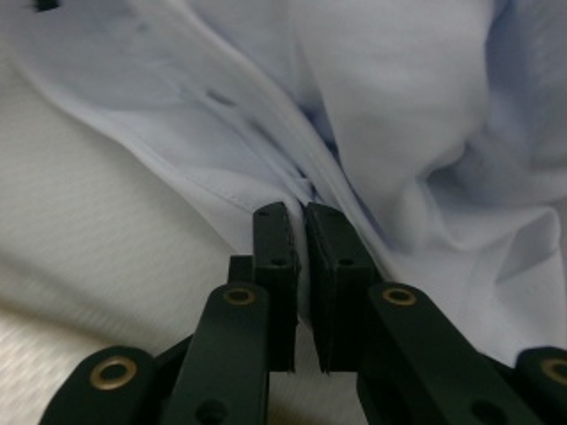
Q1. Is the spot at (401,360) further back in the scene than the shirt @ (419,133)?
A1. nope

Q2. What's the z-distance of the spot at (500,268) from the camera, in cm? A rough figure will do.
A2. approx. 12 cm

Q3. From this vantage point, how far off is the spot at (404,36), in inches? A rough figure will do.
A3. approx. 4 in

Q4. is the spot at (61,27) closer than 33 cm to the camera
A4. yep

